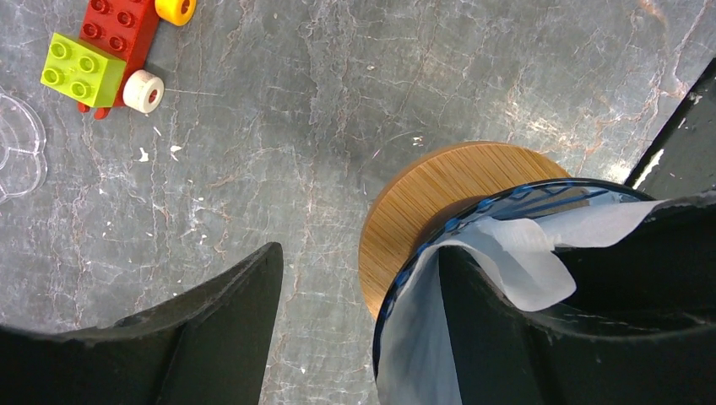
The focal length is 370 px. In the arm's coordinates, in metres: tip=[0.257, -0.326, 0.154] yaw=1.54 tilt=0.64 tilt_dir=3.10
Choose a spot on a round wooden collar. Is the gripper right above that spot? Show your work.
Round wooden collar: pixel (470, 169)
Going straight down, the gripper lands at: (358, 249)
Offset right in the picture ~ 0.043 m
Offset up in the picture ~ 0.033 m
Picture right, in the arm's axes = (cos(yaw), sin(yaw)) = (cos(1.54), sin(1.54)) = (0.031, 1.000)
Picture up, in the arm's axes = (-sin(yaw), cos(yaw)) = (-1.000, 0.031)
Move = offset right * picture right + offset up * picture up = 0.043 * (0.031, 1.000) + 0.033 * (-1.000, 0.031) = (-0.032, 0.044) m
New position = tip + move = (0.257, -0.326) + (-0.032, 0.044) = (0.225, -0.282) m
Length of the move = sqrt((-0.032)**2 + 0.044**2) = 0.054 m
Lined up (within 0.02 m)? 0.054 >= 0.02, so no
